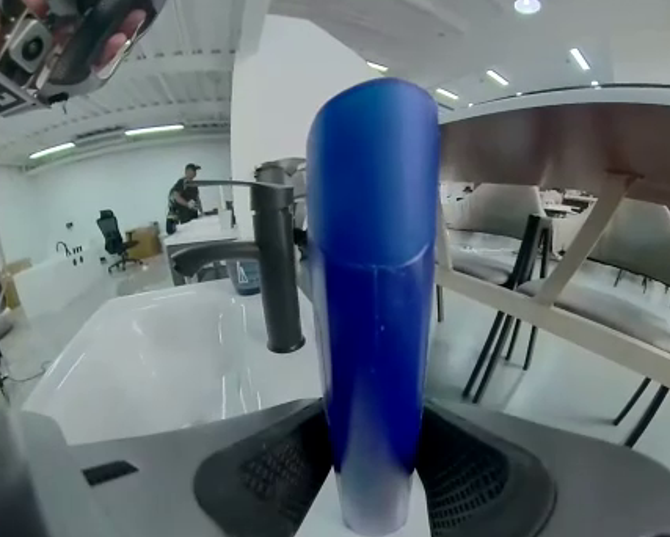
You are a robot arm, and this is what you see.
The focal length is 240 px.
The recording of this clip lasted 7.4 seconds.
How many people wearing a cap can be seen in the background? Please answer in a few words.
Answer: One person
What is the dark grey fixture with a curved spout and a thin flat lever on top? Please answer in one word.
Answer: Faucet
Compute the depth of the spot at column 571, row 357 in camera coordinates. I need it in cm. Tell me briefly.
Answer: About 72.5 cm from the camera.
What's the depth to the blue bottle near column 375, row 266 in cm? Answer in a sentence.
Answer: The camera is 5.3 cm from the blue bottle near column 375, row 266.
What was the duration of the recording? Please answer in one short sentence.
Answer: The recording lasted 7.4 seconds.
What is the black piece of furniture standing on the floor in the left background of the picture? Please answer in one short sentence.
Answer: It is an office chair.
